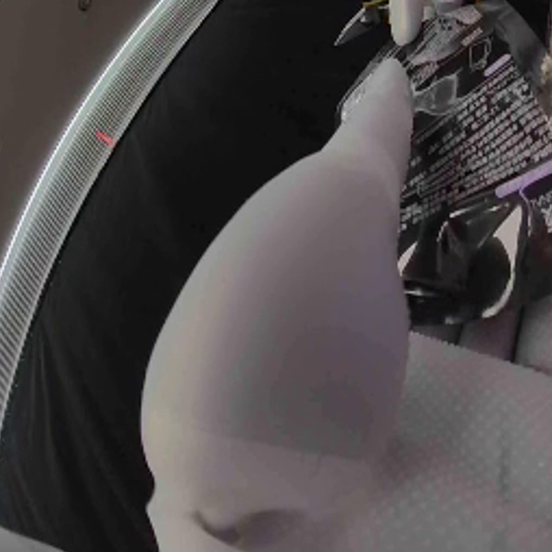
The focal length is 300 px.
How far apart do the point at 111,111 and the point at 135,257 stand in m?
0.635

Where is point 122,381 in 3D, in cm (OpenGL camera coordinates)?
(-45.6, -26.4, -83.7)

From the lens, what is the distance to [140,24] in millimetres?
1113

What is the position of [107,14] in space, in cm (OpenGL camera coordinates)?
(-79.8, 83.6, -98.7)

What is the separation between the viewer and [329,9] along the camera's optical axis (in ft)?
3.061

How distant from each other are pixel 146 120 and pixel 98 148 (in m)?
0.250

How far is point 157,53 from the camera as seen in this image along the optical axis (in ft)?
4.007

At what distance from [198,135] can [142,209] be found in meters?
0.294

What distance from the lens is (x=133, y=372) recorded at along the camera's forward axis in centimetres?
82.5

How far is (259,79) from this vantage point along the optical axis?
96.3 centimetres

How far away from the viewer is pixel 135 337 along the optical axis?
858mm

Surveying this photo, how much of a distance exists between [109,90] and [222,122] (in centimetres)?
63.7

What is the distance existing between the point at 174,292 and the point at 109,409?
371 mm

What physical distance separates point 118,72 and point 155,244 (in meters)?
0.736

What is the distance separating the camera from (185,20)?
1250mm

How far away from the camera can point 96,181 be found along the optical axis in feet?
4.036

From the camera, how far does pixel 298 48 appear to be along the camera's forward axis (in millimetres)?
927

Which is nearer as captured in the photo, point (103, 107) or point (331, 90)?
point (331, 90)

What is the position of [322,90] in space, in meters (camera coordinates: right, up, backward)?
(0.133, 0.456, -0.817)
